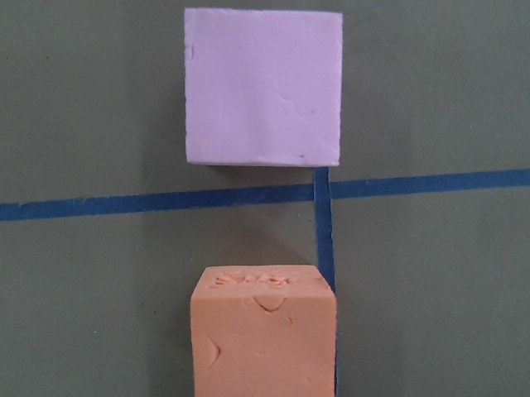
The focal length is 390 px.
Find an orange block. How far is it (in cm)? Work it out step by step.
Location: (263, 320)
Edges: (191, 331), (334, 331)
Size in the image = 334 - 191 = 143 px
Real size ~ 6.0 cm
Depth = focal length * real size / size in the image = 390 * 6.0 / 143 = 16.4 cm
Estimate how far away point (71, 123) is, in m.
0.207
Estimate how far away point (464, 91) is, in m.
0.217
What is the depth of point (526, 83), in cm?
21.8
